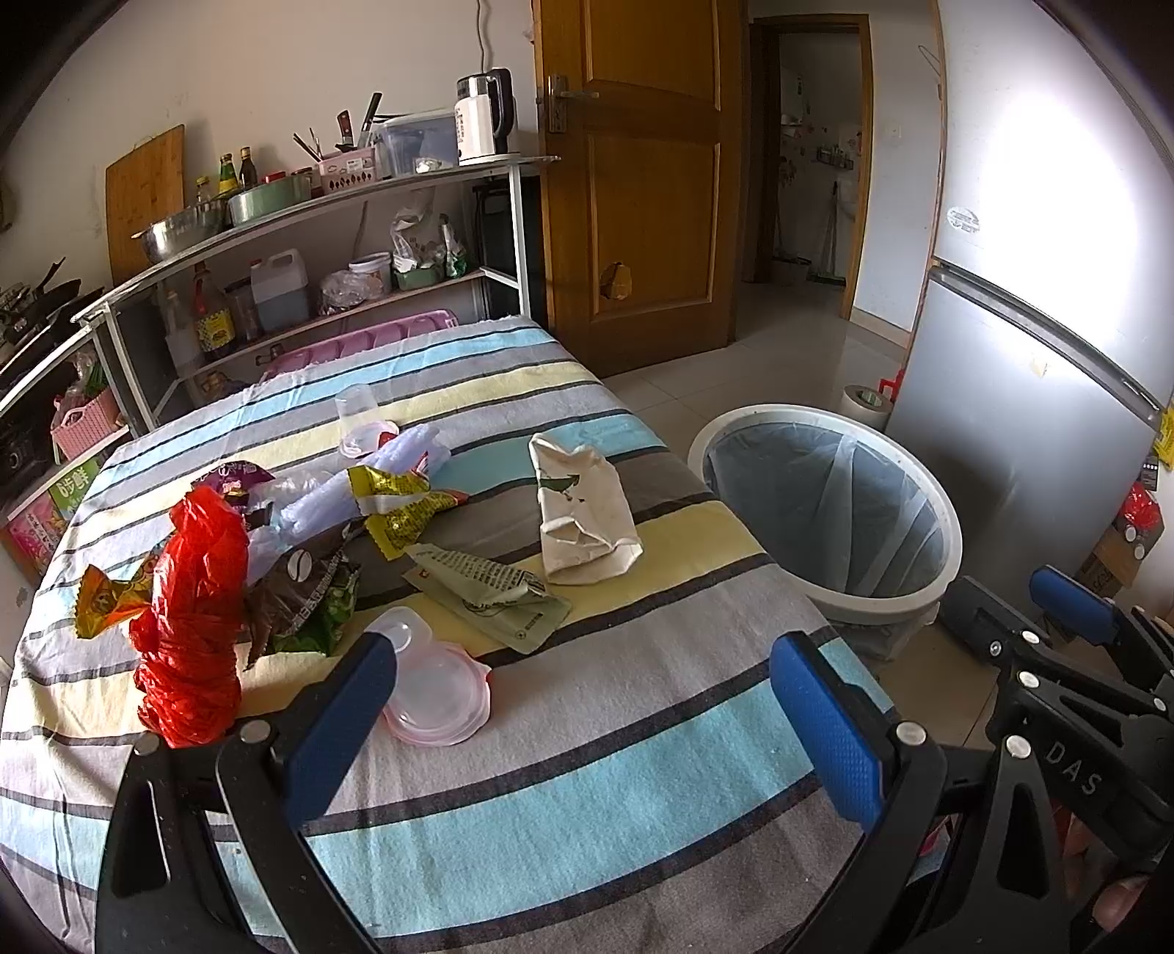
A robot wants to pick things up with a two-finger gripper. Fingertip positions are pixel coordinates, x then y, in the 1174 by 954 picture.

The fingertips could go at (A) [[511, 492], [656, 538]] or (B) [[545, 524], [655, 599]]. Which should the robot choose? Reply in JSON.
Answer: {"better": "A", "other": "finger_hits_object"}

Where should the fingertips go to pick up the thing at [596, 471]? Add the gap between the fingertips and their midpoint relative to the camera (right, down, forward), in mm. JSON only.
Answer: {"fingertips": [[519, 524], [643, 509]], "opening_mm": 63, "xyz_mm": [1, 6, 224]}

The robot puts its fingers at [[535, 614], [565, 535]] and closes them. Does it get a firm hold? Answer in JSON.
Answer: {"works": false, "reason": "slips"}

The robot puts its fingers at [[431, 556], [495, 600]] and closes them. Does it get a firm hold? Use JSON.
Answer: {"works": false, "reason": "finger_hits_object"}

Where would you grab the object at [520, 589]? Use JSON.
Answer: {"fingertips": [[430, 609], [490, 547]]}

